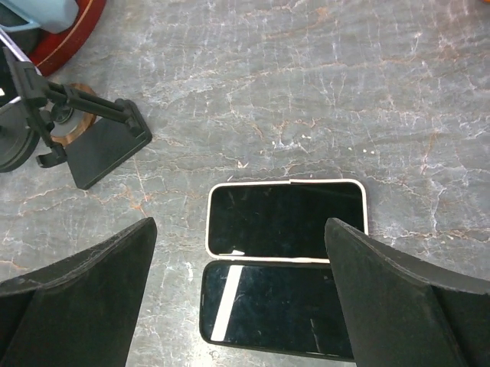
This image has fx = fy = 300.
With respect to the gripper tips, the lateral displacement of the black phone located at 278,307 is 1.3 inches right.
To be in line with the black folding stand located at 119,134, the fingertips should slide 5.9 inches left.
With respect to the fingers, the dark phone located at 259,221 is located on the right.
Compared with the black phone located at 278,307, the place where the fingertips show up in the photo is higher.
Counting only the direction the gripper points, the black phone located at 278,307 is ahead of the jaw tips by 0.3 inches.
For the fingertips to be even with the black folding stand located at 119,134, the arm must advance 8.1 inches.
